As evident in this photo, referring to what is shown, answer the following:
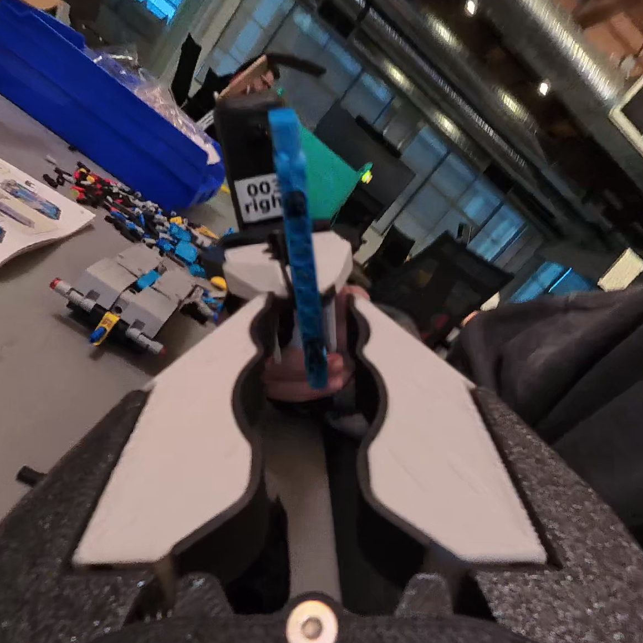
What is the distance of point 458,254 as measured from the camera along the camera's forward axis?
1657mm

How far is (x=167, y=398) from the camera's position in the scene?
0.296 feet

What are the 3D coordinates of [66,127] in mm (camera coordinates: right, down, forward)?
(-322, -242, 571)

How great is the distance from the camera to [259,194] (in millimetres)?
304

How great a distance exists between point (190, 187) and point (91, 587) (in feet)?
1.956

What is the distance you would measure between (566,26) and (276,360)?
13.768 ft

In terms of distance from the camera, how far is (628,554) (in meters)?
0.063

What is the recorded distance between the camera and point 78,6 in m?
0.523

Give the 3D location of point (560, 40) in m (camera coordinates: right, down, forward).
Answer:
(1.749, -2.046, 3.391)

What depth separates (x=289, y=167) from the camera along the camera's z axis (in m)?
0.115

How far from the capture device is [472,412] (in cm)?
8.8

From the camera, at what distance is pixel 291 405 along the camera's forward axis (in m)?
0.385

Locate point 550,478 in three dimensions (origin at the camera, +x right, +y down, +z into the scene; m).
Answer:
(0.038, 0.027, 0.074)

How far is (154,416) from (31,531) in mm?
27

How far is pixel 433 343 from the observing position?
1.505 meters
